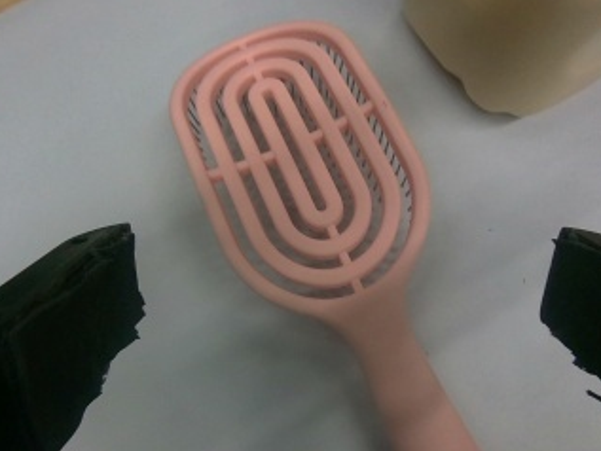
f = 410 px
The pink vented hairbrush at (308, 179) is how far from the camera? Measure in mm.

146 mm

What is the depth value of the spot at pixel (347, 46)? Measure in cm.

14.7 cm

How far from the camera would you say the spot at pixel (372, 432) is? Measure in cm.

14.8 cm

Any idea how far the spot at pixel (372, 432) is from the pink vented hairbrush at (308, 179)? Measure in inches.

3.7 in

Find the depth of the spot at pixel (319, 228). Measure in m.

0.138 m

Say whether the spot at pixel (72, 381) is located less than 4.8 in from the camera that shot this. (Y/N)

Y

